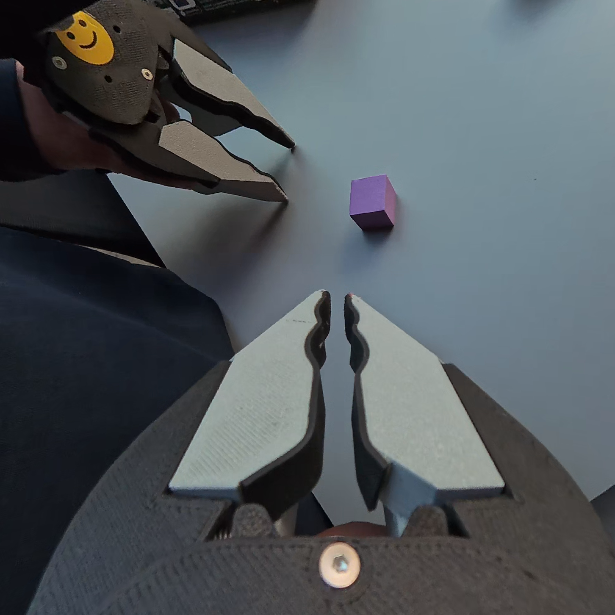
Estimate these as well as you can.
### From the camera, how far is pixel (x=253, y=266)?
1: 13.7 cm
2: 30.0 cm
2: 30.0 cm

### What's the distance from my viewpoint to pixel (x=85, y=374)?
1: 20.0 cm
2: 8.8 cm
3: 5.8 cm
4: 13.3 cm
1: 20.0 cm

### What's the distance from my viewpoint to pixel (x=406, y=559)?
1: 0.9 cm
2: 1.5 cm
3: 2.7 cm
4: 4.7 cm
4: 4.7 cm

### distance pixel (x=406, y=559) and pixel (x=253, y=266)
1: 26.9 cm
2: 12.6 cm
1: 26.9 cm

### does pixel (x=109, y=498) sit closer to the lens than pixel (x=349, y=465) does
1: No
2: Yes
2: Yes

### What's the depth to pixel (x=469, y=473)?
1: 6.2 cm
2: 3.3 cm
1: 6.2 cm

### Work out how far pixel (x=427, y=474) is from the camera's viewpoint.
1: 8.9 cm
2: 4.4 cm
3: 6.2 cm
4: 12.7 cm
3: 6.2 cm

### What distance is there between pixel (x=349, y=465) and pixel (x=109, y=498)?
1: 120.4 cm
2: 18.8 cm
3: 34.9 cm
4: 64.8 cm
2: 18.8 cm

